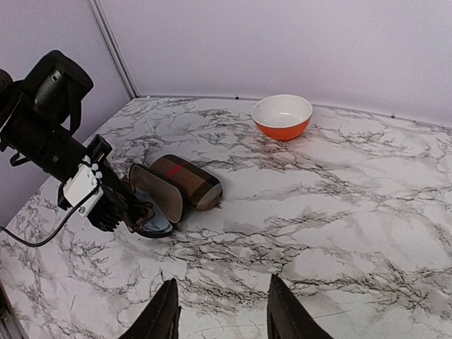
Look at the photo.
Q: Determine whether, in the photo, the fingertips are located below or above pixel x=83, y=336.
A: above
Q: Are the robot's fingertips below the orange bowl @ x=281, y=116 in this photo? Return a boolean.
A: true
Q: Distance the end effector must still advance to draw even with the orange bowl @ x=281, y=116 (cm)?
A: 41.5 centimetres
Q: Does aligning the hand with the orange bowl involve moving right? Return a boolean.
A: true
